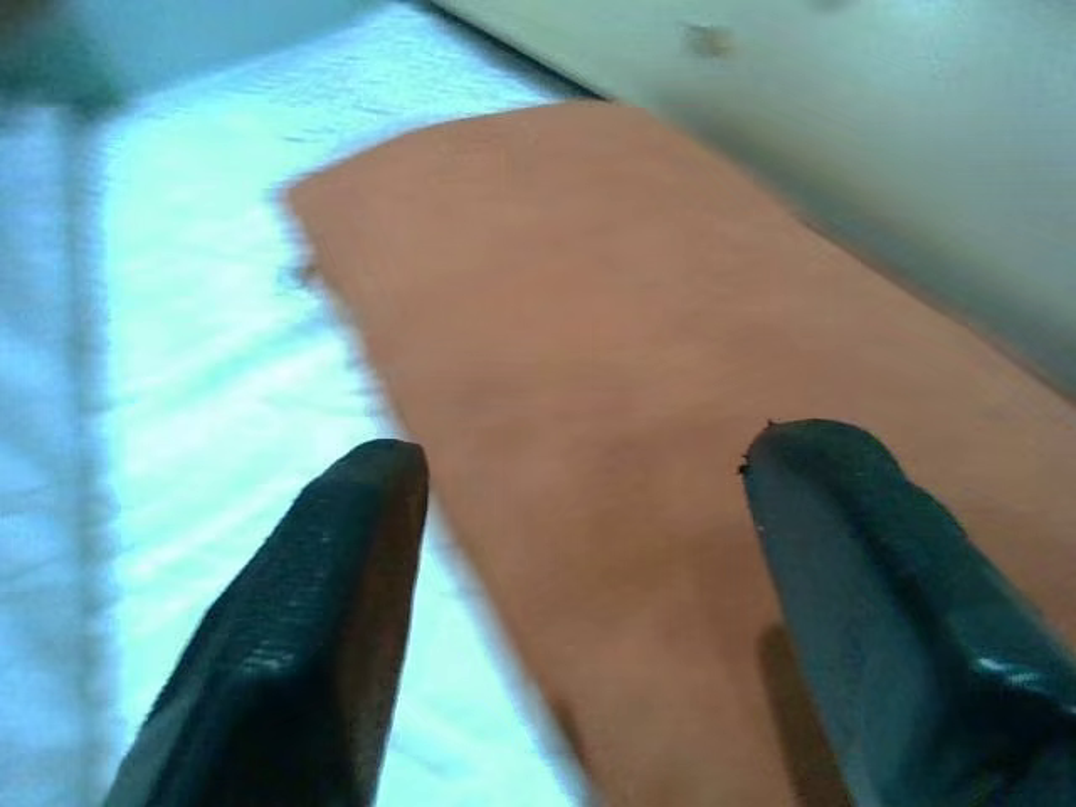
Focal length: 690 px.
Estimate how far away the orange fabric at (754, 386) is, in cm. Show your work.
Physical span ≈ 18.5 cm
Edge pixels: (460, 542), (917, 301)
Span in pixels = √((917 - 460)² + (542 - 301)²) = 517 px
Distance = focal length × physical span / span in pixels = 690 × 18.5 / 517 = 24.7 cm
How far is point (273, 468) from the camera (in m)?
0.358
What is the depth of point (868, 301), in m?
0.248
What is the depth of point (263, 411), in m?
0.386
